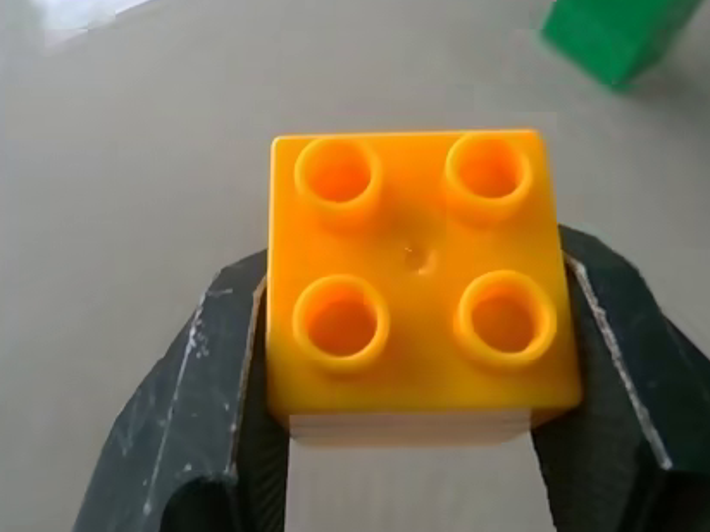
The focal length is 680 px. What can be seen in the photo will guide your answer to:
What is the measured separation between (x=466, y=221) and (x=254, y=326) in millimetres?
27

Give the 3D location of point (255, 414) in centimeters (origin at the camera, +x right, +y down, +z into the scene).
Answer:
(-1.0, 1.5, 6.8)

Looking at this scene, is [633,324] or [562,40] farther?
[562,40]

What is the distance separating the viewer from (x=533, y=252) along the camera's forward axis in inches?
3.10

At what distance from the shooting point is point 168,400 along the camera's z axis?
0.215 feet

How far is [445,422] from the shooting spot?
7.9 centimetres

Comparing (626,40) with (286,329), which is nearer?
(286,329)

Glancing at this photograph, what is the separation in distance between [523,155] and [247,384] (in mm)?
42

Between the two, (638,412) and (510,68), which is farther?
(510,68)

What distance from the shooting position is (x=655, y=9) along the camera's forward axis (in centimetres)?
18.8

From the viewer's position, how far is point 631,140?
20.2cm

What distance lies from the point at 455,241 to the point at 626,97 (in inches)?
6.25

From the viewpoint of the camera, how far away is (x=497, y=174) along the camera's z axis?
0.084 m

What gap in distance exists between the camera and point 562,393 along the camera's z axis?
73 mm

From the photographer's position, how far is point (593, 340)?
7.1 cm

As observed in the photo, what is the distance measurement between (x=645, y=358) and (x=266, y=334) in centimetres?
3.9

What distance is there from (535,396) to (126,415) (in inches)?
1.63

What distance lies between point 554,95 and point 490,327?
0.152 meters

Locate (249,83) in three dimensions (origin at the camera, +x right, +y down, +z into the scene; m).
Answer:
(-0.032, -0.055, 0.200)

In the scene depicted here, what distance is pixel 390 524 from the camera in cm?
10.7

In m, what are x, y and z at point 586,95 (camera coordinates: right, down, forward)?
(0.072, -0.053, 0.209)
